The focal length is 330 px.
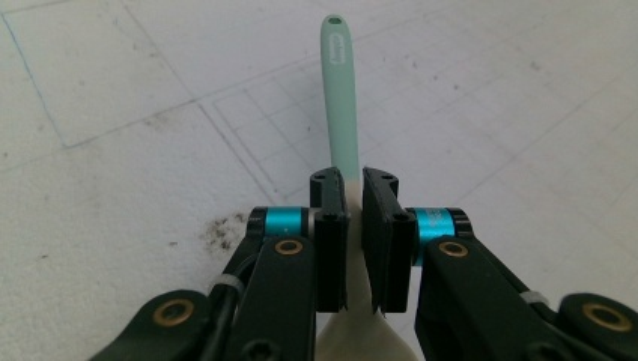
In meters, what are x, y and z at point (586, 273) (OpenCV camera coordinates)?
(0.118, 0.041, 0.144)

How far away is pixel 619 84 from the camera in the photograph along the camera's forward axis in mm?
230

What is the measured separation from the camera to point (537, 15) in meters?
0.275

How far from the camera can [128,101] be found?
17.1cm

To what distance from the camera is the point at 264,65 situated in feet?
0.654

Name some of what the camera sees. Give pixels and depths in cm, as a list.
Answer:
- spatula [342,91]: 13.8 cm

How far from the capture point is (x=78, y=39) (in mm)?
195

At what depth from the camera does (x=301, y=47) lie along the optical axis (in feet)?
0.701

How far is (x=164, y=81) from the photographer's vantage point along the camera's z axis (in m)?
0.182

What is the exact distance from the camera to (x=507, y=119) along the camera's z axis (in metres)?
0.196

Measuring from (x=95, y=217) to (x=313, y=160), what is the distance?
9.8 cm

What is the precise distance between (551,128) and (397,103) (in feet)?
0.310

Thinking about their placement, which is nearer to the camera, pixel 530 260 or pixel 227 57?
pixel 530 260

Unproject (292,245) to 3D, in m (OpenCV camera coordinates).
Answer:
(-0.005, 0.013, 0.066)

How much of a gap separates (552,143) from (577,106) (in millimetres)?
48

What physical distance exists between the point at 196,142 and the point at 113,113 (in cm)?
4.7
